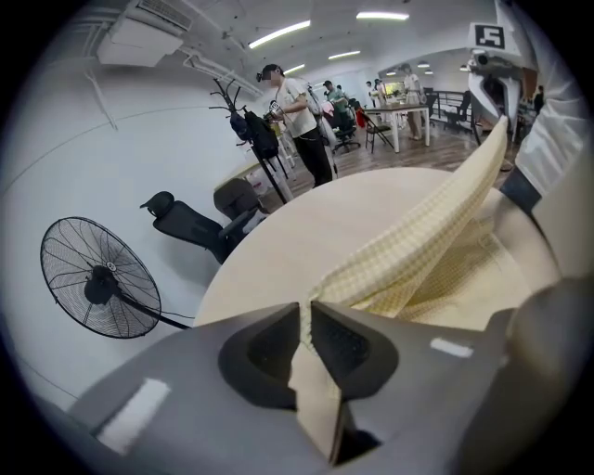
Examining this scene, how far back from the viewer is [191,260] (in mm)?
1222

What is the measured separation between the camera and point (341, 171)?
2210mm

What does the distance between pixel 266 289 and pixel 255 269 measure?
0.269 ft

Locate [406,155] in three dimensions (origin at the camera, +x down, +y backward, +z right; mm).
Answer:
(-1314, -1774, 1727)

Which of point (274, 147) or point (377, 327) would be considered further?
point (274, 147)

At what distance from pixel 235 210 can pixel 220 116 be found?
2659 mm

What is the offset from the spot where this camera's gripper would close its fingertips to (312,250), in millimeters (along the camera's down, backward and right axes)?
(-19, -223, 19)

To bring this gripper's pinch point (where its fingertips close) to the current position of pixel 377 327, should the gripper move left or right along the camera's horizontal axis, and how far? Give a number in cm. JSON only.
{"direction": "right", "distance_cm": 3.2}

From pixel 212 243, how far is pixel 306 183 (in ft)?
6.400

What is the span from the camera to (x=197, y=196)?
1.498m

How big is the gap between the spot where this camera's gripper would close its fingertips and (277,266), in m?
0.244

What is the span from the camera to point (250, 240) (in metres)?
0.471

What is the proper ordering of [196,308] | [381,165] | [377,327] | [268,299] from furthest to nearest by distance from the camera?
[381,165]
[196,308]
[268,299]
[377,327]

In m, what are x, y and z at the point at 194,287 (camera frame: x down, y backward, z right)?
(0.517, -1.154, -1.066)

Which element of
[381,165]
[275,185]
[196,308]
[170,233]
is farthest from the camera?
[381,165]

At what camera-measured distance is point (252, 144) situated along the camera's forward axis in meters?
1.222

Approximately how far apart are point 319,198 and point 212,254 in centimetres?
157.0

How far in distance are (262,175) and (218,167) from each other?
98.0 cm

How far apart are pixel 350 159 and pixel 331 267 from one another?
2757 mm

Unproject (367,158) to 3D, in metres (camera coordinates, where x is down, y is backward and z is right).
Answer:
(-1.388, -2.181, 1.177)

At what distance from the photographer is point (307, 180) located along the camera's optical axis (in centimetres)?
247.9

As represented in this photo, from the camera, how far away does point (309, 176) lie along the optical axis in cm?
256.3

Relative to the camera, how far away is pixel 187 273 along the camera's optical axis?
1129 millimetres

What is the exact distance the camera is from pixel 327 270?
0.279 meters

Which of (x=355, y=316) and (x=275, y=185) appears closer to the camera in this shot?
(x=355, y=316)

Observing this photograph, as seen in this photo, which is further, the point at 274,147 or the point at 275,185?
the point at 275,185

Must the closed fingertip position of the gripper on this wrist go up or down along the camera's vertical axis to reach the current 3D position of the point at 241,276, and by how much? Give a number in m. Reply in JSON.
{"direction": "down", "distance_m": 0.062}
